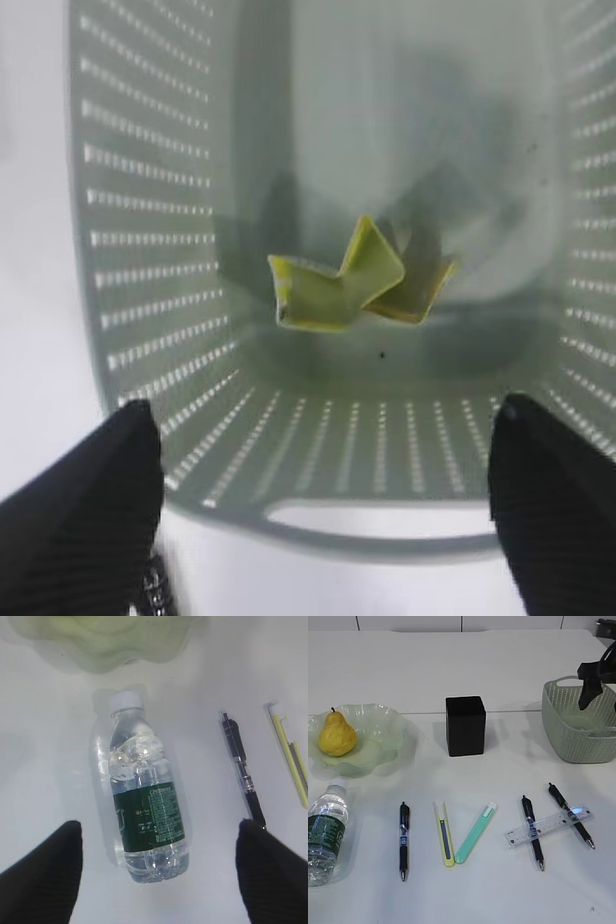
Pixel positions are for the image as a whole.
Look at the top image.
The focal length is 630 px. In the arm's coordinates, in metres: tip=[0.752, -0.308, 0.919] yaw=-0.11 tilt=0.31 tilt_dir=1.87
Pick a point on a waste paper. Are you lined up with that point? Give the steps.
Waste paper: pixel (350, 281)
Where the gripper would land: (350, 324)
Error right in the image ≈ 0.000 m
Error up in the image ≈ 0.014 m
Image right, in the arm's axes = (cos(yaw), sin(yaw)) = (cos(-0.11), sin(-0.11)) = (0.994, -0.110)
Image up, in the arm's axes = (-sin(yaw), cos(yaw)) = (0.110, 0.994)
Move = error right × image right + error up × image up = 0.000 × (0.994, -0.110) + 0.014 × (0.110, 0.994) = (0.002, 0.014) m
New position = tip + move = (0.752, -0.308) + (0.002, 0.014) = (0.754, -0.294) m
Length of the move = √(0.002² + 0.014²) = 0.014 m
Lined up (within 0.02 m)? 0.014 < 0.02, so yes
